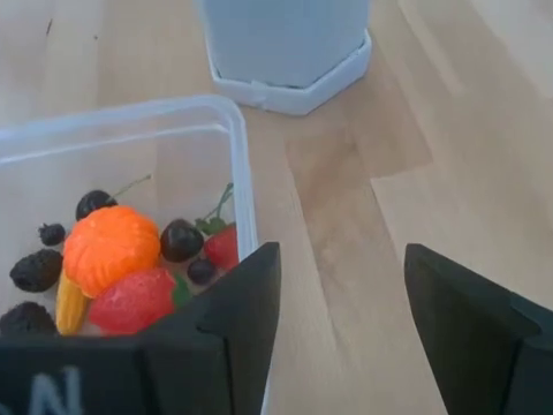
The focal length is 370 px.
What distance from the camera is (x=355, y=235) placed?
225mm

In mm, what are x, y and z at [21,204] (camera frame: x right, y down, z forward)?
(-149, -2, 230)

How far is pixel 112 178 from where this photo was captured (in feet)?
0.75

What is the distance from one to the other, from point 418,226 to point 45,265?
0.22 m

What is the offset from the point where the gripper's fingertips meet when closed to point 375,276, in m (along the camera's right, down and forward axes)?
(0.038, 0.020, 0.104)

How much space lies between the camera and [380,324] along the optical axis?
7.83 inches

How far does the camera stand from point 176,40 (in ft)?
1.09

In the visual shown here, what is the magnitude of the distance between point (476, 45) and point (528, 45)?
1.54 inches

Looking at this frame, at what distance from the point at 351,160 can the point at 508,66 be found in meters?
0.15

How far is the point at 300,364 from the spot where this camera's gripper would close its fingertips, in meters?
0.11

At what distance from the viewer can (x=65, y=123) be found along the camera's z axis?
203mm

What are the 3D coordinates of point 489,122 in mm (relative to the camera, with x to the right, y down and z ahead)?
(146, -58, 250)

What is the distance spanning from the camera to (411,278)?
0.319 feet

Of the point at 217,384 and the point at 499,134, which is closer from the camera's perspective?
the point at 217,384

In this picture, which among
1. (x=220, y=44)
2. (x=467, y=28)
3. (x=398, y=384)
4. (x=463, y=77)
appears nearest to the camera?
(x=398, y=384)

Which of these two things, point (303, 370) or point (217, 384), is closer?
point (217, 384)

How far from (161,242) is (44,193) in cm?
8.0

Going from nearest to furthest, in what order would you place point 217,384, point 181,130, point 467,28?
point 217,384 → point 181,130 → point 467,28

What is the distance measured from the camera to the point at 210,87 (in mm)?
301

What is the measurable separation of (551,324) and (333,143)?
0.687ft

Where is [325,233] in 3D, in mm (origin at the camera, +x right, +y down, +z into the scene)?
(30, 16, 228)

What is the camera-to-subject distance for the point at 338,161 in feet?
0.83

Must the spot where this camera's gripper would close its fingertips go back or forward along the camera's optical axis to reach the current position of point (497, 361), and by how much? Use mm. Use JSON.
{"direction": "back", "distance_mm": 45}

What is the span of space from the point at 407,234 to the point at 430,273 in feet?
0.46

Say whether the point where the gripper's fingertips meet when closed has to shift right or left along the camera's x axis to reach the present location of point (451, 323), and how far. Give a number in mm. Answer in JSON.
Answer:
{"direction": "right", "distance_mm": 19}

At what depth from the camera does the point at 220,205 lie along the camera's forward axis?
0.24 m

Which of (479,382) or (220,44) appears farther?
(220,44)
